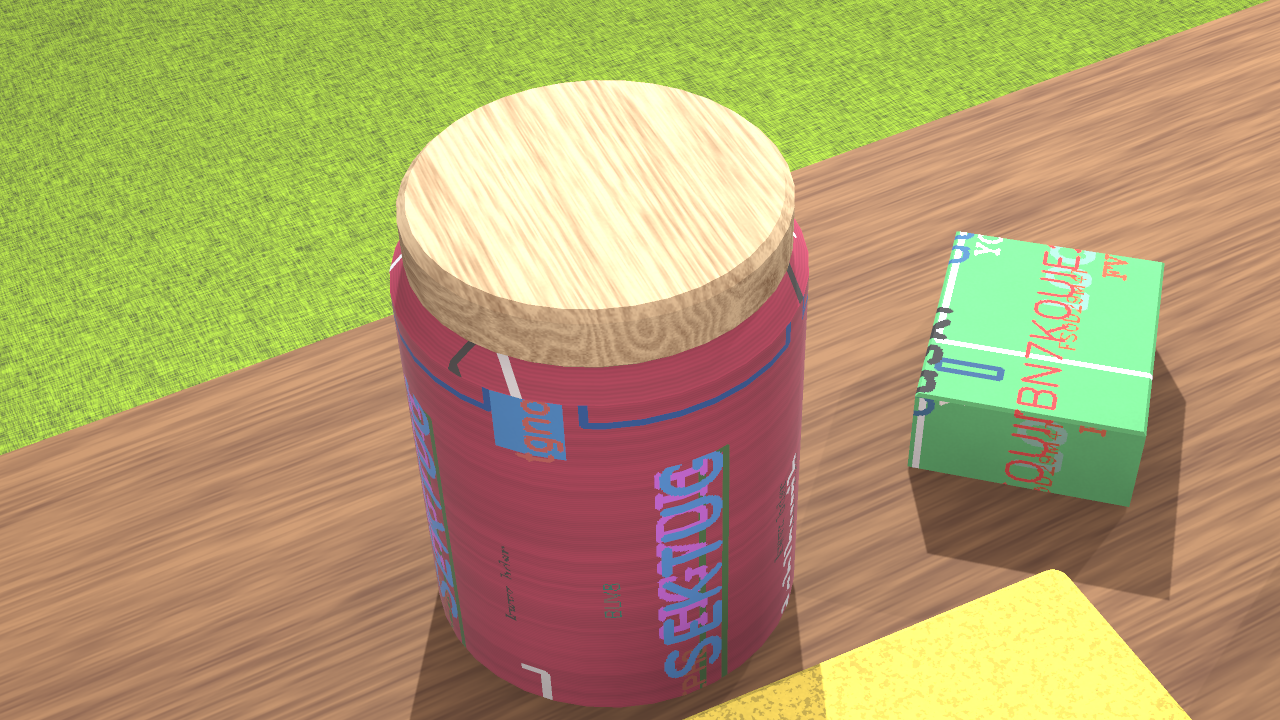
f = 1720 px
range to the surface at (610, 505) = 0.36 meters
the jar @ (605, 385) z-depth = 0.34 meters
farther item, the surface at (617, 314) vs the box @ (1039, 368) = The box @ (1039, 368)
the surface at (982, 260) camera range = 0.48 meters
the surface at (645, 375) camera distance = 0.34 meters
